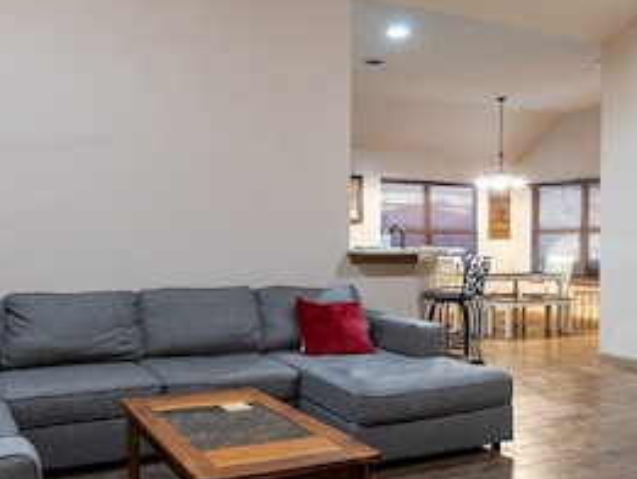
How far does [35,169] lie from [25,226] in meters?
0.34

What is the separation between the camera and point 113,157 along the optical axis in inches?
171

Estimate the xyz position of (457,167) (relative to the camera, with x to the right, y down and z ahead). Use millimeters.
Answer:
(2132, -1110, 10644)

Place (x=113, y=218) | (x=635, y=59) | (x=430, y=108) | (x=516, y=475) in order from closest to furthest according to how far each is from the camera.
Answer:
1. (x=516, y=475)
2. (x=113, y=218)
3. (x=635, y=59)
4. (x=430, y=108)

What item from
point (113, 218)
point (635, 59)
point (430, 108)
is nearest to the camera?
point (113, 218)

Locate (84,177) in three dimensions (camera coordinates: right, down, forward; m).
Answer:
(-1.46, -0.39, 4.26)

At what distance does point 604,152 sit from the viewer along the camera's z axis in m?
6.40

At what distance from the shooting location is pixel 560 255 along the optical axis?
10554 millimetres

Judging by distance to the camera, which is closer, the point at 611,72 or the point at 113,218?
the point at 113,218

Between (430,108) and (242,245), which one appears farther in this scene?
(430,108)

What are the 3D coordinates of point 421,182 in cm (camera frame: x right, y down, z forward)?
(153, -86, 1035)

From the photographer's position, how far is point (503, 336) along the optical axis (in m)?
8.42

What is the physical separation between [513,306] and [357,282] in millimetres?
3730

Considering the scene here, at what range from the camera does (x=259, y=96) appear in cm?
481

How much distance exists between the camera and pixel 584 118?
9917 mm

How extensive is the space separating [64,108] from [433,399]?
9.11ft

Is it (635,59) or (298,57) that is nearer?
(298,57)

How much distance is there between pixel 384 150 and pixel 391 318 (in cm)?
592

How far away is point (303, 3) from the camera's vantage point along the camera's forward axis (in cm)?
496

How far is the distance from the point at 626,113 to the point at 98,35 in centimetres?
450

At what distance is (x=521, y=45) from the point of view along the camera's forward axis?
6868 millimetres

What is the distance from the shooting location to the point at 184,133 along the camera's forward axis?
457 cm

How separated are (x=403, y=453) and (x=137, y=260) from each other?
6.86 ft
